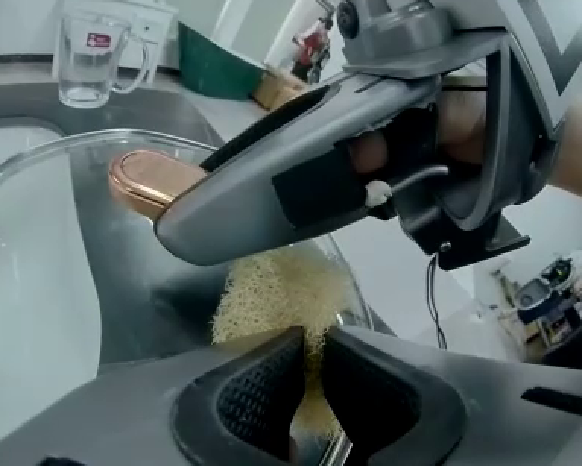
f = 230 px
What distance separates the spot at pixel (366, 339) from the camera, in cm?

7.3 cm

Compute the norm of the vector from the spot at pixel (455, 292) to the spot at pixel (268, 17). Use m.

3.909 m

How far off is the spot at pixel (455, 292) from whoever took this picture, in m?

0.887 m

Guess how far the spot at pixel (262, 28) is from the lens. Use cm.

263.0 cm

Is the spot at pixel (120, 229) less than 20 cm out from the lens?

Yes

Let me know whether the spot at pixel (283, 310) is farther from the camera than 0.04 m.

Yes

